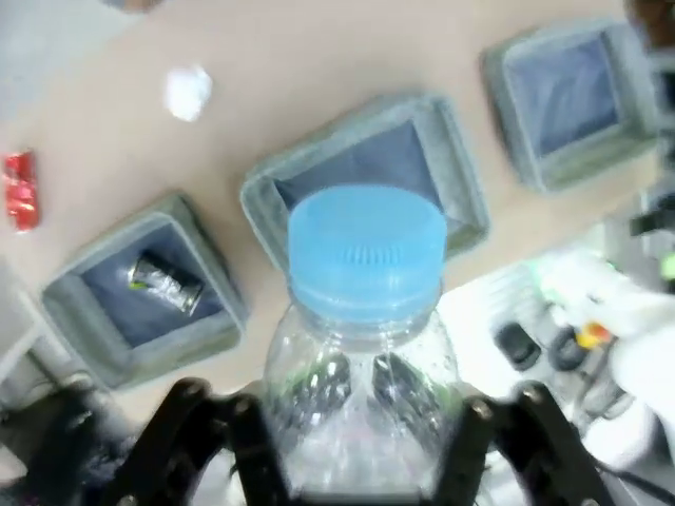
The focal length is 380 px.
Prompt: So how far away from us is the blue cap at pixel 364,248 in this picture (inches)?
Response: 3.1 inches

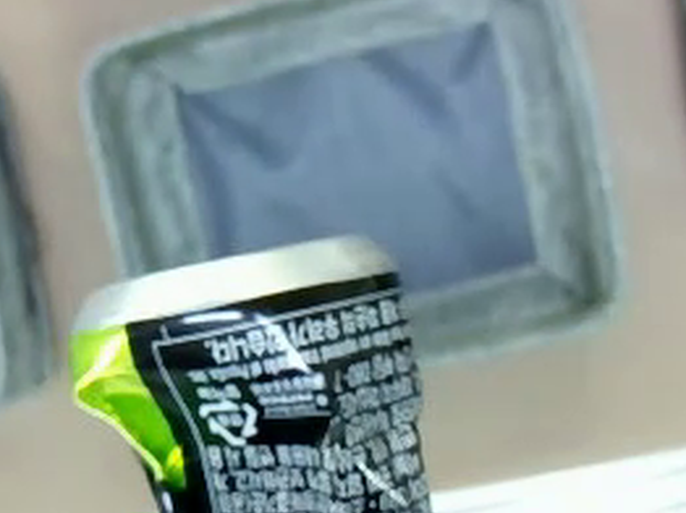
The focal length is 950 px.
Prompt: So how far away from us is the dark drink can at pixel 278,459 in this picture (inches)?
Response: 4.8 inches

